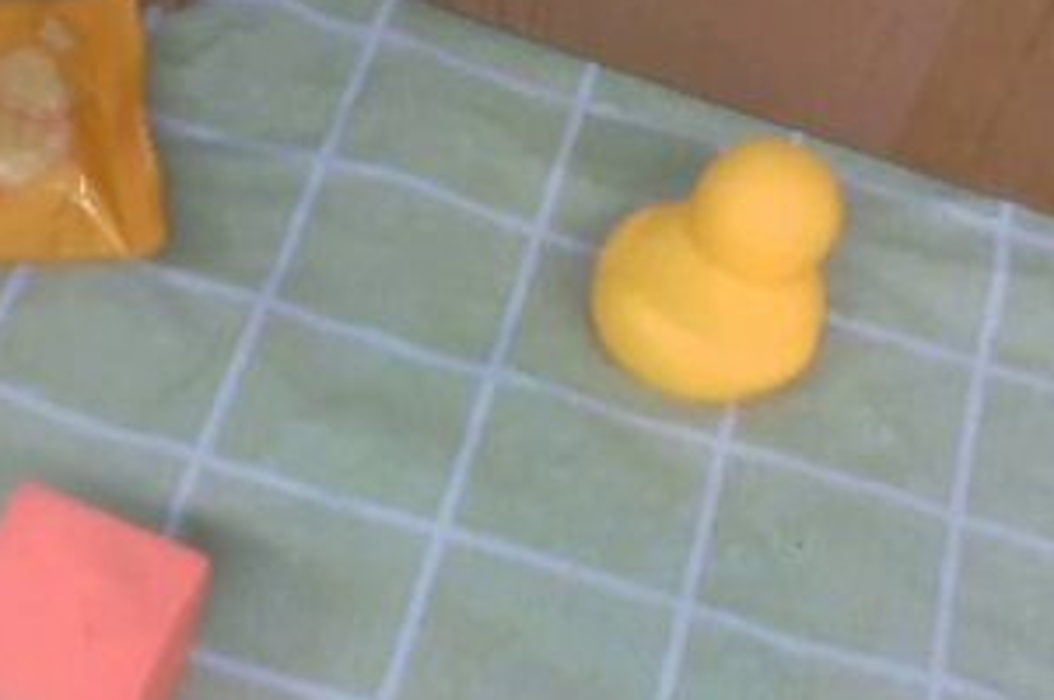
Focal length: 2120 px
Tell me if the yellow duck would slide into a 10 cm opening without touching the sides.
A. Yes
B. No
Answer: A
